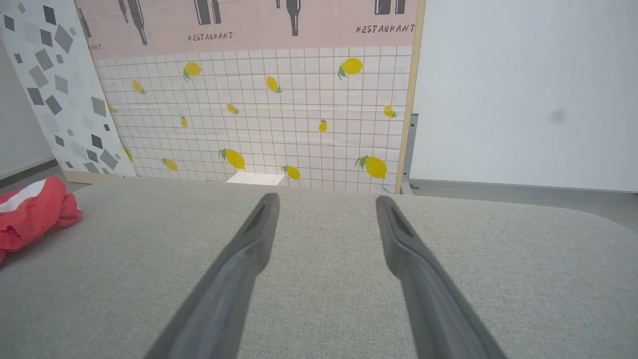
Ranking the spot at (246, 136) and the spot at (238, 284) by distance from the camera, which comes out farther? Answer in a sentence. Between the spot at (246, 136) and the spot at (238, 284), the more distant from the lens is the spot at (246, 136).
Give me the depth of the spot at (443, 138). [cm] Answer in a sentence. In camera coordinates, the spot at (443, 138) has a depth of 101.6 centimeters.
Is the camera more than 5 centimeters away from the spot at (393, 263)? Yes or no? Yes
I'd like the distance from the camera to the spot at (361, 231). [cm] Answer in a sentence. The picture puts the spot at (361, 231) at a depth of 34.3 centimeters.
